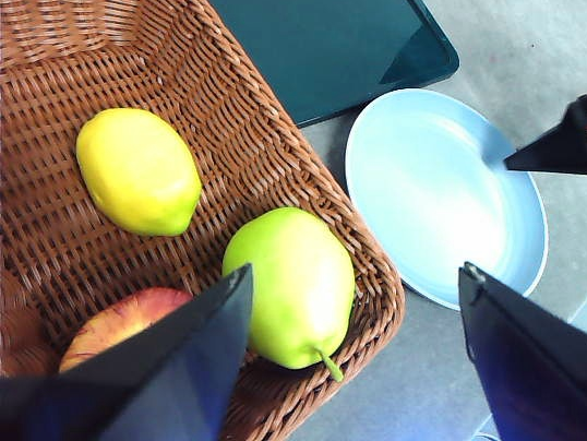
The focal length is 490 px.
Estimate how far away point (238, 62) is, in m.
0.313
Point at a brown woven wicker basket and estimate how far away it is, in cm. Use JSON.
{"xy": [132, 15], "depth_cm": 33.7}
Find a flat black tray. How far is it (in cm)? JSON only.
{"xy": [316, 27], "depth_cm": 44.7}
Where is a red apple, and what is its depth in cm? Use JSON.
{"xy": [120, 323], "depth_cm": 21.5}
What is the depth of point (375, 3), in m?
0.504
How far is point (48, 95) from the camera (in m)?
0.307
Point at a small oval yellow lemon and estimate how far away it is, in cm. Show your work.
Pixel: (139, 169)
Opposite edges: (110, 108), (169, 236)
Span in pixels = sqrt((169 - 110)^2 + (236 - 108)^2) = 141 px
True span ≈ 7.7 cm
Distance = focal length * true span / span in pixels = 490 * 7.7 / 141 = 26.8 cm
